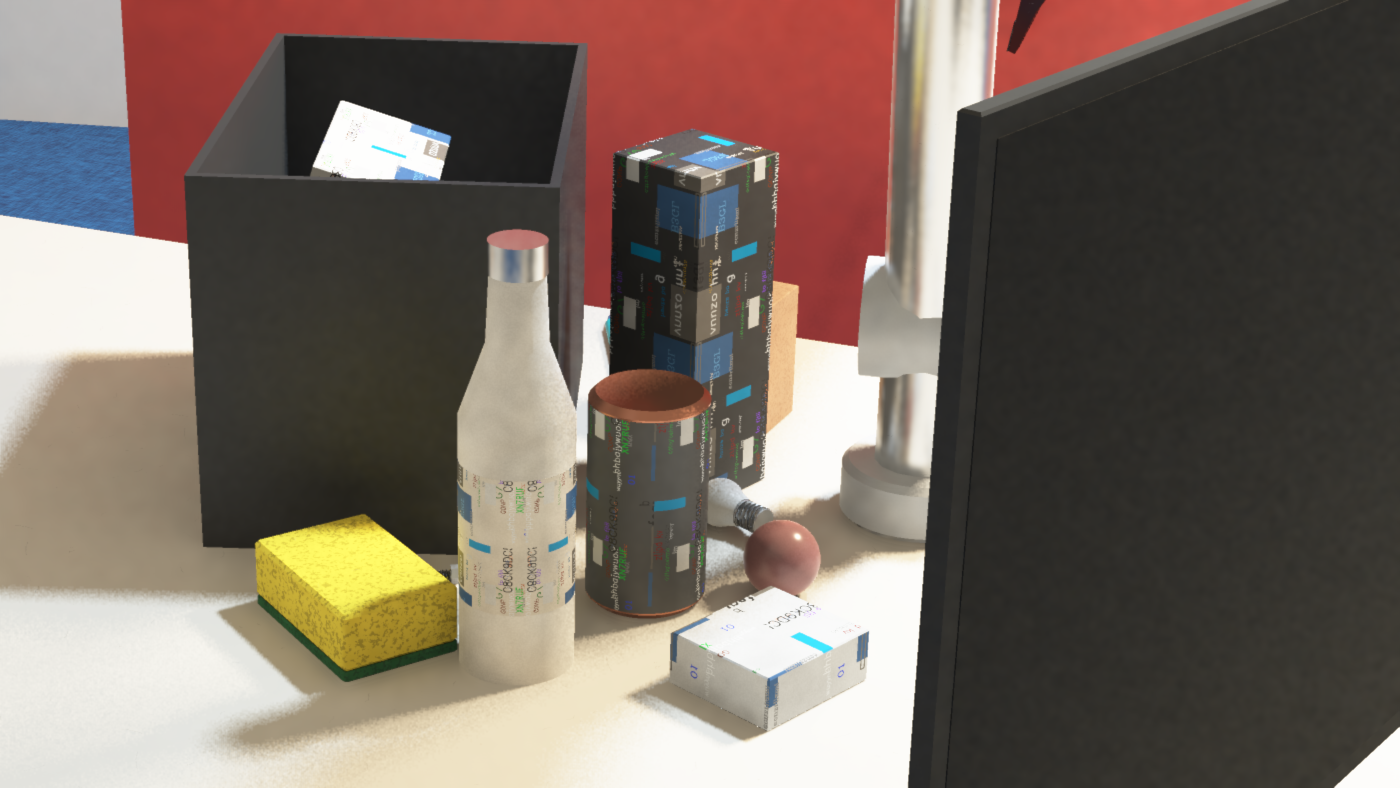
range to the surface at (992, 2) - 4.2 ft.
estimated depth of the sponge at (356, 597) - 4.2 ft.
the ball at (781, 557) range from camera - 4.4 ft.
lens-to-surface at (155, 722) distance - 4.0 ft.
